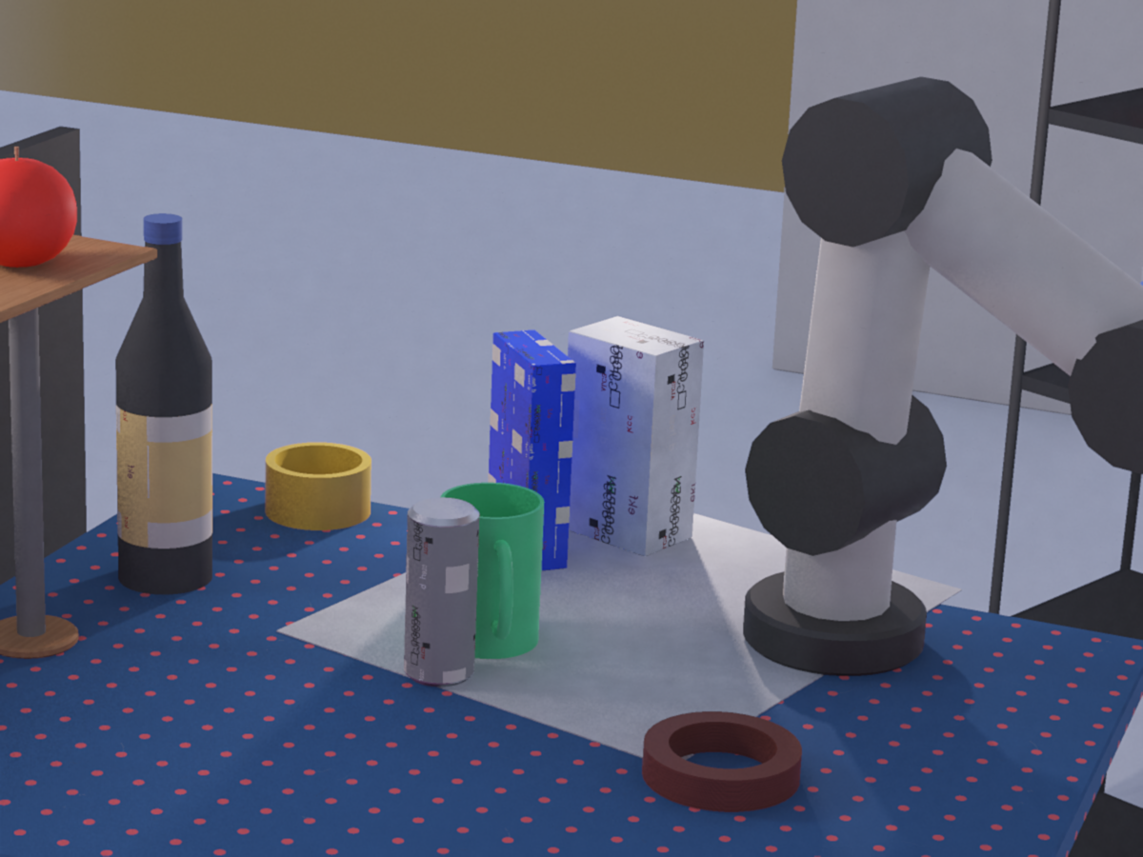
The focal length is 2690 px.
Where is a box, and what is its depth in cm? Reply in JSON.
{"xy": [634, 434], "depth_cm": 225.3}
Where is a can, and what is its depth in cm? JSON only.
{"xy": [441, 591], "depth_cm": 198.0}
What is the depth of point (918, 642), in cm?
208.6
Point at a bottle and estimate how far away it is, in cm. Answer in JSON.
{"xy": [164, 430], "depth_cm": 211.3}
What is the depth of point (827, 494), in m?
2.020
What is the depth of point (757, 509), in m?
2.065
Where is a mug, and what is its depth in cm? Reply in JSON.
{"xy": [506, 567], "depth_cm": 200.6}
